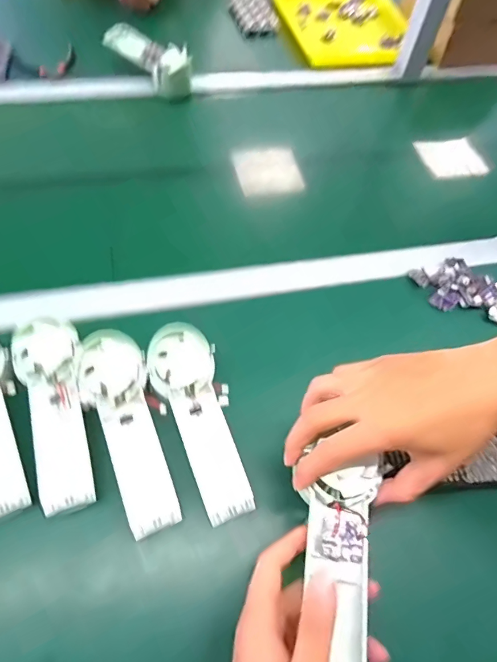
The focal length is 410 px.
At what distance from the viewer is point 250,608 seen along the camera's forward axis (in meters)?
0.258

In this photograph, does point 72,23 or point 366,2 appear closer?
point 72,23

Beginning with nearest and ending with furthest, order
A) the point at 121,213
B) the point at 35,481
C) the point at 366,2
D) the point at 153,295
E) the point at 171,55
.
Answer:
the point at 35,481
the point at 153,295
the point at 121,213
the point at 171,55
the point at 366,2

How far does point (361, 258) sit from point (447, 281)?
0.360ft

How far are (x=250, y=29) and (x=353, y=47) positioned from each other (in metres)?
0.215

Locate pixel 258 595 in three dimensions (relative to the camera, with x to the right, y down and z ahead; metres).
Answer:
(0.006, 0.171, 0.263)

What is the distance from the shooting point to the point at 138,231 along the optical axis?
531 mm

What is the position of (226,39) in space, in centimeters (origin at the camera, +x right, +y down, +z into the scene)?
(-5.2, -69.3, 98.5)

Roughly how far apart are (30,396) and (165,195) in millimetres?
315

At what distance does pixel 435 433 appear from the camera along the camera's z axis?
26.8 centimetres

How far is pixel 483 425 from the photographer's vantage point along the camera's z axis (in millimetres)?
265

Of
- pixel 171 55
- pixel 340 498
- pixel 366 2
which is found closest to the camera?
pixel 340 498

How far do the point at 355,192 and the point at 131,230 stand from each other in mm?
565

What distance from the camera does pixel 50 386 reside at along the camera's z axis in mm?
389

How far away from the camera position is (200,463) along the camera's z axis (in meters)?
0.365

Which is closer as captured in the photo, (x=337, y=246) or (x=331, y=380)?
(x=331, y=380)

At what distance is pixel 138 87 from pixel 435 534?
31.09 inches

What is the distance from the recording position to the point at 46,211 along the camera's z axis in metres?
0.489

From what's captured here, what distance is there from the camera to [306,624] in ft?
0.800

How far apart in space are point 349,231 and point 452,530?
677 mm

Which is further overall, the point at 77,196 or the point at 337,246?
the point at 337,246

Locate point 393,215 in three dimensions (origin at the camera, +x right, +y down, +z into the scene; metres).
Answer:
(0.316, -0.251, 0.902)

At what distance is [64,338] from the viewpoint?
0.399 m
